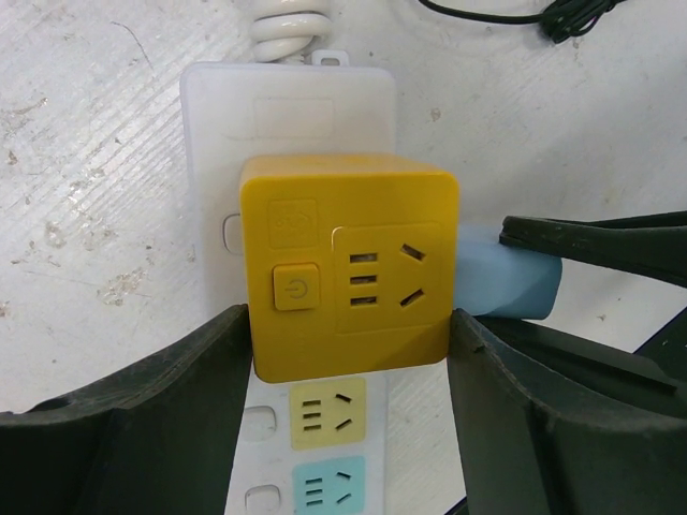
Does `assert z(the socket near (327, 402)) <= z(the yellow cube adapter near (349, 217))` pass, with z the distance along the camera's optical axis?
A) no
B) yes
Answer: A)
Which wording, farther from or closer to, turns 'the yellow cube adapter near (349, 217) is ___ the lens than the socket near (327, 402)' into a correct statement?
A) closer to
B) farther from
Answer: A)
